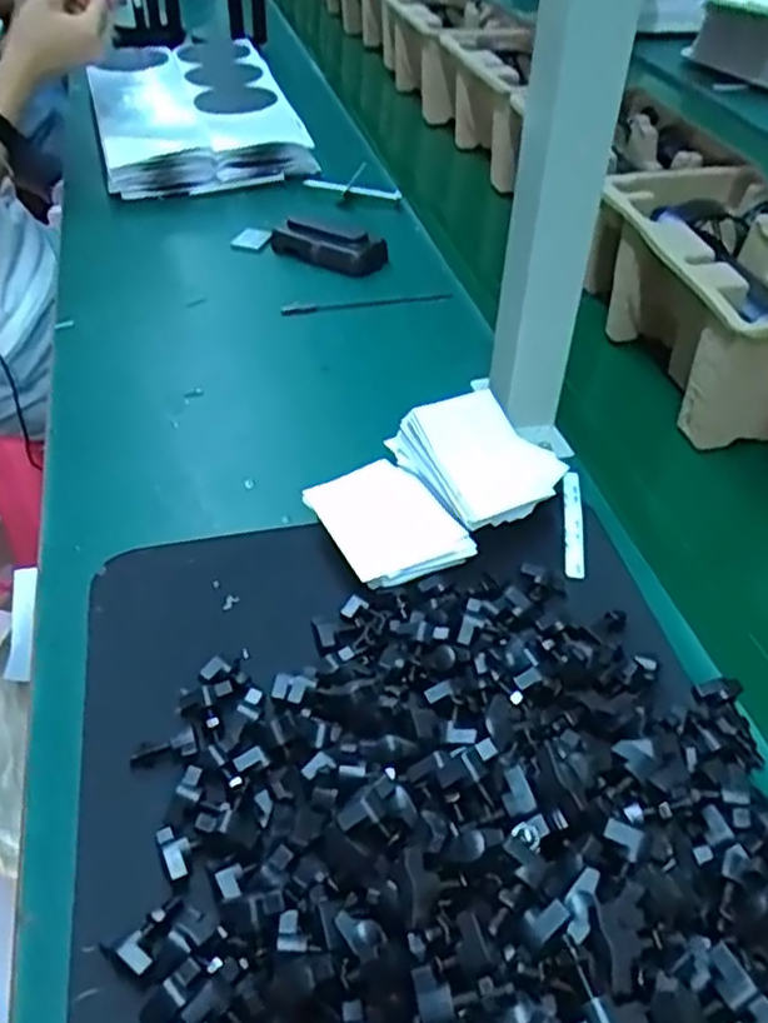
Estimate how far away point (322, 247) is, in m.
0.749
